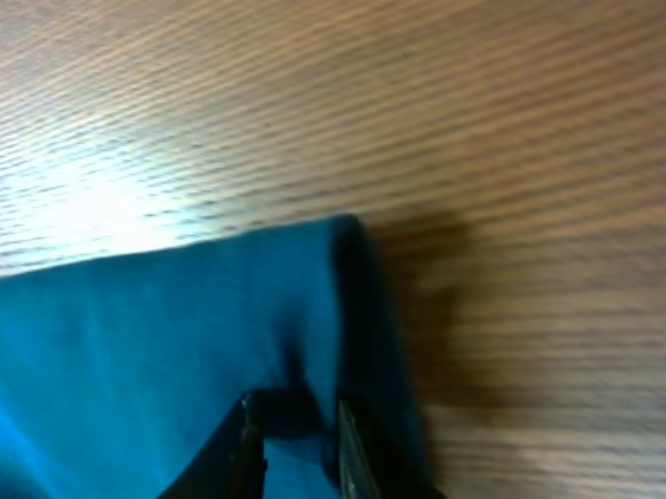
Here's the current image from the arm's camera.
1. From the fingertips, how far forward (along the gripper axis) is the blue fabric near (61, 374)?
40 millimeters.
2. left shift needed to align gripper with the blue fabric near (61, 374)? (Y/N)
Y.
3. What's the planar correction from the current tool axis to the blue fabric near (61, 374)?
78 millimeters left / 24 millimeters down.
